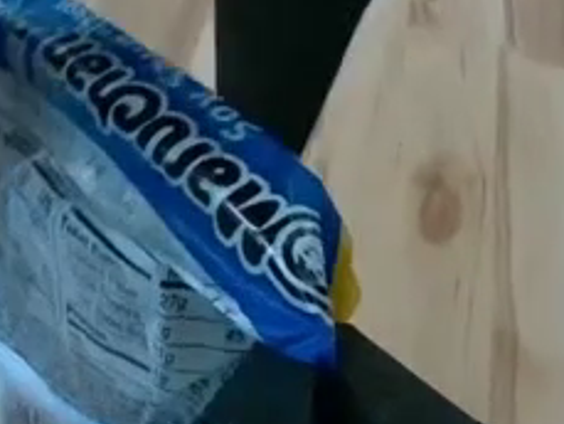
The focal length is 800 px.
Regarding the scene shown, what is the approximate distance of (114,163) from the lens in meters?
0.111

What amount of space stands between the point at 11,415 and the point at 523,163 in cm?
26.4

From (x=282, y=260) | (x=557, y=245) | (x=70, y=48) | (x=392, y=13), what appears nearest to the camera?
(x=282, y=260)

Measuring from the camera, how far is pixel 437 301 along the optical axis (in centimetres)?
29.6

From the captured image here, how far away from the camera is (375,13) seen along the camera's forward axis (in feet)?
1.200

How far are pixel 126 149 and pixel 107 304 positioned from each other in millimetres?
22

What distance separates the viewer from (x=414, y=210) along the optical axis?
31.5 cm

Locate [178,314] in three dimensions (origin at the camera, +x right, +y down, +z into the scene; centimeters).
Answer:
(-1.4, 1.4, 10.5)

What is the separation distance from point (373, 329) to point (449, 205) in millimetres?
67

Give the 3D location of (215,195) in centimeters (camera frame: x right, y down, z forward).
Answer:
(-0.9, -0.2, 10.3)

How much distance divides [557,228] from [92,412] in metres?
0.255

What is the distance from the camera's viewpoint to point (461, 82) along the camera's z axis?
1.175 ft

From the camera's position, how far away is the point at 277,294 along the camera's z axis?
0.096m

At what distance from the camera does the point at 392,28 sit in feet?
1.194

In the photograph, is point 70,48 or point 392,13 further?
point 392,13

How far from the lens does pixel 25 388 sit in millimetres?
128

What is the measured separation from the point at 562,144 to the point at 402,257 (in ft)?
0.344

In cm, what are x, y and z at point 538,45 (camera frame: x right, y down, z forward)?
(12.1, -7.9, 38.5)

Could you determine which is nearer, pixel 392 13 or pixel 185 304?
pixel 185 304

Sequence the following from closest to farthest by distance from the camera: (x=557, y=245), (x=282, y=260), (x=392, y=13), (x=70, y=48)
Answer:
(x=282, y=260)
(x=70, y=48)
(x=557, y=245)
(x=392, y=13)

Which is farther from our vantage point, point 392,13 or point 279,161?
point 392,13

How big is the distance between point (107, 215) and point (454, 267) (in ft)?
0.706

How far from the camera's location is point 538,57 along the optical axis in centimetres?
38.1
